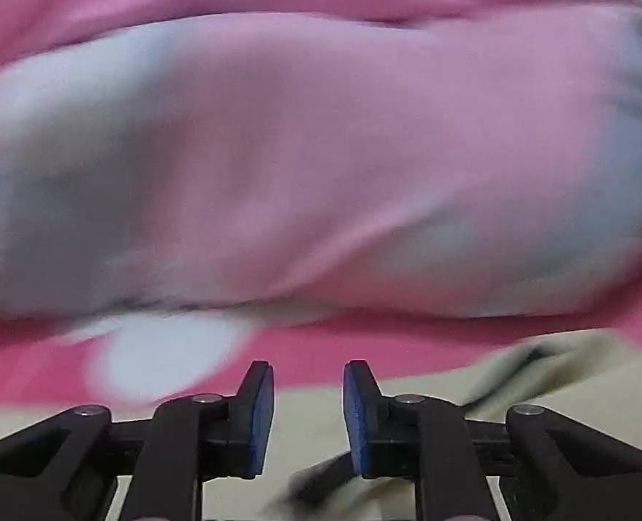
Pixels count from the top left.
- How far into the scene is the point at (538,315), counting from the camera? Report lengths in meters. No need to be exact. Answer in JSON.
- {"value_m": 0.24}
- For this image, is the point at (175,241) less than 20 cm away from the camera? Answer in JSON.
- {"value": false}
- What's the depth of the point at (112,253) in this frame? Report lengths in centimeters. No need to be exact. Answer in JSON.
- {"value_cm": 33}
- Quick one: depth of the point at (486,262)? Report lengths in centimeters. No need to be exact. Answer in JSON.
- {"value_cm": 23}
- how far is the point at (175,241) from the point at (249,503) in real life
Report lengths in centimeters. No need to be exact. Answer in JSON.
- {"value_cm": 17}
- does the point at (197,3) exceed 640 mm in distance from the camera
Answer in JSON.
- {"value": false}
